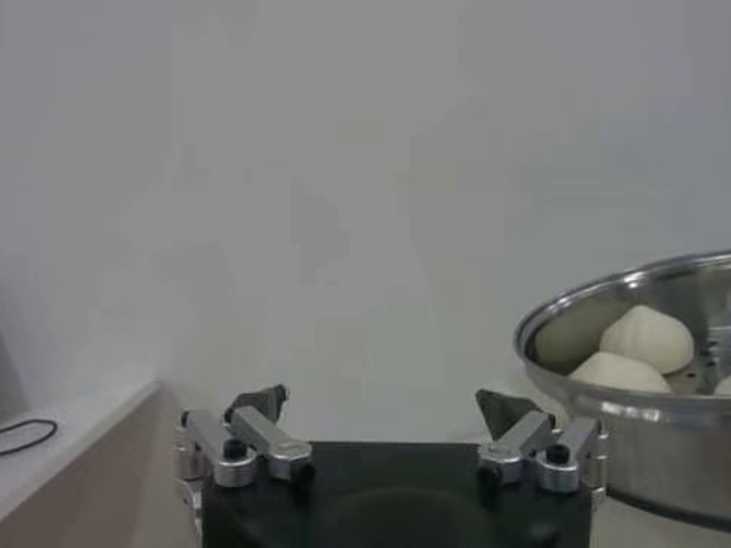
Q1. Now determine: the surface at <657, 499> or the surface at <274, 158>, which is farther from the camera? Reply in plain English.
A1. I'd go with the surface at <274, 158>.

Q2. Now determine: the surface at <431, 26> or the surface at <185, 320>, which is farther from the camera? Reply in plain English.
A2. I'd go with the surface at <185, 320>.

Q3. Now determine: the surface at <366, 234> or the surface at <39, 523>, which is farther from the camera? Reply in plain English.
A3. I'd go with the surface at <39, 523>.

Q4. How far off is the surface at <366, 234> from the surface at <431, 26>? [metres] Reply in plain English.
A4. Looks like 0.278 m.

